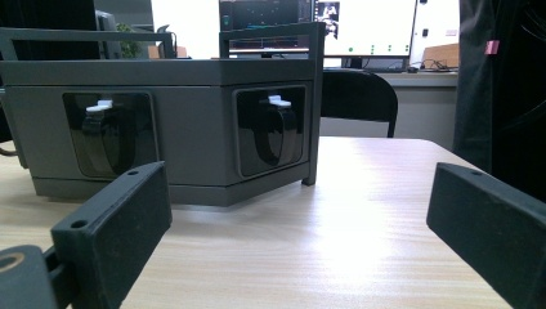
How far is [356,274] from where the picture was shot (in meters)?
0.144

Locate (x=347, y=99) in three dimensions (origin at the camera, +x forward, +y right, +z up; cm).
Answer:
(97.1, 25.9, 19.0)

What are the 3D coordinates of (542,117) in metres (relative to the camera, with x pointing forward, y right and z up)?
(1.088, 1.055, 0.143)

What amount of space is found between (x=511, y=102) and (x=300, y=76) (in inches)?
54.95

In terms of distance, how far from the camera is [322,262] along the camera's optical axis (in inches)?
6.08

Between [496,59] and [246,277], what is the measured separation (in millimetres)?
1460

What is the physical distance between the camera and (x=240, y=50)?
1.974m

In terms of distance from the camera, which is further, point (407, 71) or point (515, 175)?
point (407, 71)

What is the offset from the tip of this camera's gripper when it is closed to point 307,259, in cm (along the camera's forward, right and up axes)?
(4.4, 1.1, -5.2)

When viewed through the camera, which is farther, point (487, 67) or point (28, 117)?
point (487, 67)

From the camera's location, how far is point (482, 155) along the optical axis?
4.022ft

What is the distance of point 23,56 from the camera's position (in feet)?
4.260

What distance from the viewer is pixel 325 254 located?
161mm

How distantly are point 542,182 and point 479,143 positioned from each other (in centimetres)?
26.4

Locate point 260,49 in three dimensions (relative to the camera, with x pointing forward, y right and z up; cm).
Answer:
(194.7, -8.0, 73.0)

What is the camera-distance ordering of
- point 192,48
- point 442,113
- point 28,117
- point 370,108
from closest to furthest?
1. point 28,117
2. point 370,108
3. point 442,113
4. point 192,48

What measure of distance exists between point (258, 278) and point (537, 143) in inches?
56.97

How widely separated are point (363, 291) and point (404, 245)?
2.12 inches

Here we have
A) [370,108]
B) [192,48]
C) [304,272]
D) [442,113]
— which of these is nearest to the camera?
[304,272]

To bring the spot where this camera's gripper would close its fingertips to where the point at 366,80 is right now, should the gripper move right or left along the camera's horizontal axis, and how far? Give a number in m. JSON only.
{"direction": "right", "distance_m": 0.299}

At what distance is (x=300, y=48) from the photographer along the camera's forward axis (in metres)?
1.902

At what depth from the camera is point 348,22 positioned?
5.775 ft

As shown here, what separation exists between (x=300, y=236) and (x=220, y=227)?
0.053 m

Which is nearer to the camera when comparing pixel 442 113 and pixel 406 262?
pixel 406 262

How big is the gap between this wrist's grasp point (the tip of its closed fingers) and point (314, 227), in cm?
9.0

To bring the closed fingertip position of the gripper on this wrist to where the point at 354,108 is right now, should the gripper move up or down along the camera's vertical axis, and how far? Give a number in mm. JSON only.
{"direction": "up", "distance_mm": 164}

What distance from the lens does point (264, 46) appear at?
6.358ft
